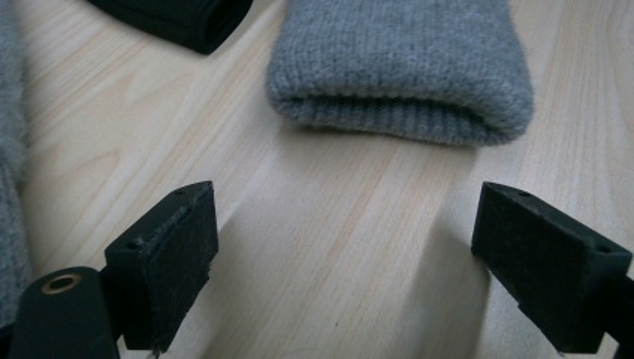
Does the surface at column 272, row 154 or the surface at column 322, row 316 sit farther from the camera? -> Ranking the surface at column 272, row 154 and the surface at column 322, row 316 by depth, the farther comes out as the surface at column 272, row 154.
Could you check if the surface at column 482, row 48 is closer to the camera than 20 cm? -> yes
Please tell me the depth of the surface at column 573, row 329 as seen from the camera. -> The distance from the camera to the surface at column 573, row 329 comes out to 6.2 cm.
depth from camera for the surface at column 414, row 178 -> From the lens, the surface at column 414, row 178 is about 11.5 cm away.
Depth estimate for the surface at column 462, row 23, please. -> The surface at column 462, row 23 has a depth from the camera of 10.2 cm.
